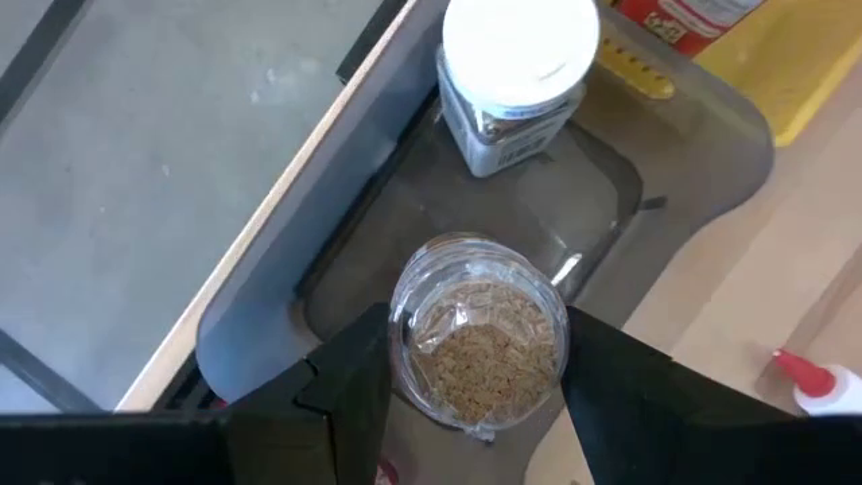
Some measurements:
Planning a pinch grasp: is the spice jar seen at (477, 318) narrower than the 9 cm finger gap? Yes.
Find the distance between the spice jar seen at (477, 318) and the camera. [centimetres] I'd estimate 8.5 cm.
